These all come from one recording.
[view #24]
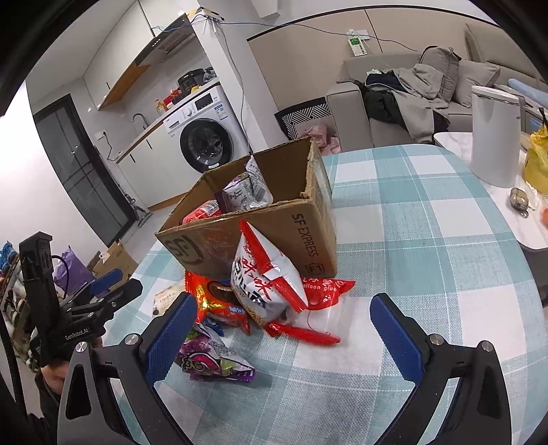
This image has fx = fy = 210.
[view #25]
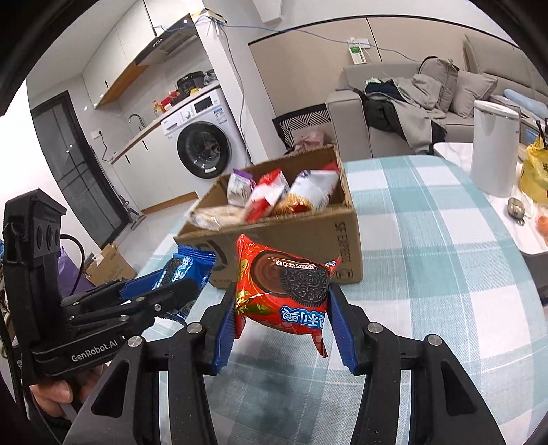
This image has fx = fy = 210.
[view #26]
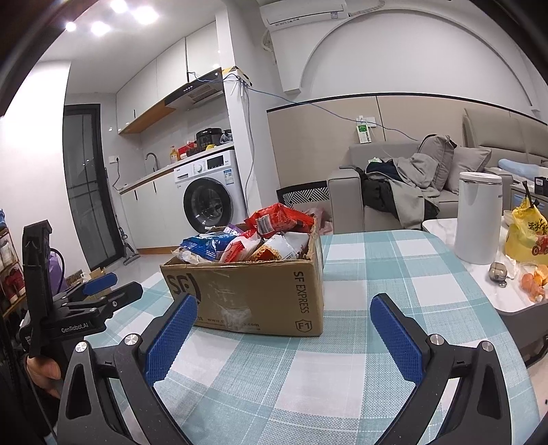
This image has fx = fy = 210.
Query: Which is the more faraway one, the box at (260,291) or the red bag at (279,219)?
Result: red bag
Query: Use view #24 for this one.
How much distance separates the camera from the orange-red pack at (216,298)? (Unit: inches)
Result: 8.2
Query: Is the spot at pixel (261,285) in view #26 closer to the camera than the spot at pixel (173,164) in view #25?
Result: yes
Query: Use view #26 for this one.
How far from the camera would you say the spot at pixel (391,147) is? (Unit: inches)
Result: 64.2
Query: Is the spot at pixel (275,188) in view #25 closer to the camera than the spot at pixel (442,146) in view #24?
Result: yes
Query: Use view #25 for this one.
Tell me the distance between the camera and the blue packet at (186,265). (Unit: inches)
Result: 6.5
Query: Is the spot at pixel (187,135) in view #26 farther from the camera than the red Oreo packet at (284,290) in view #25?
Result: yes
